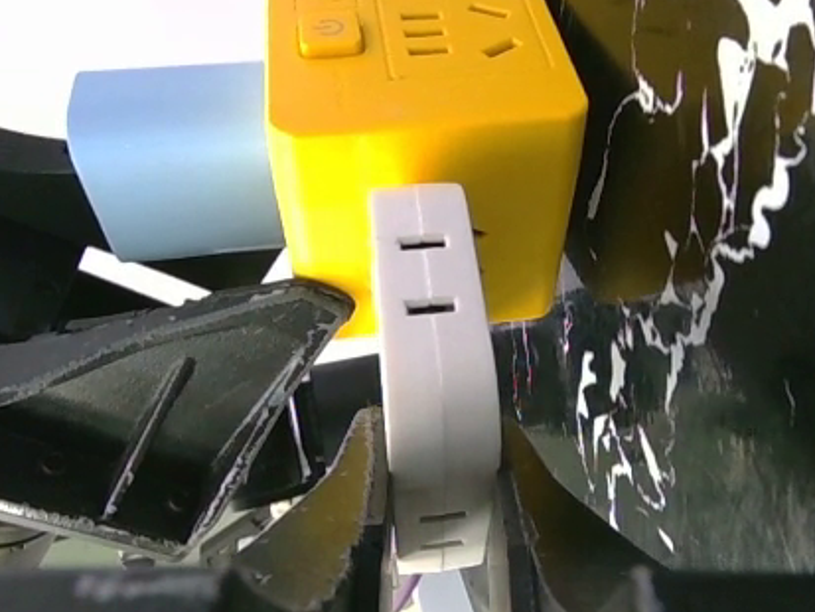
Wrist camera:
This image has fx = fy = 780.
[request] how big is the flat white plug at (441, 376) lengthwise
[reply] around 64 mm
[request] In the real world, how wide is the flat white plug at (441, 376)?
[reply] around 16 mm
[request] Given the flat white plug at (441, 376) and the socket at (421, 70), return the one closer to the camera.
[reply] the flat white plug
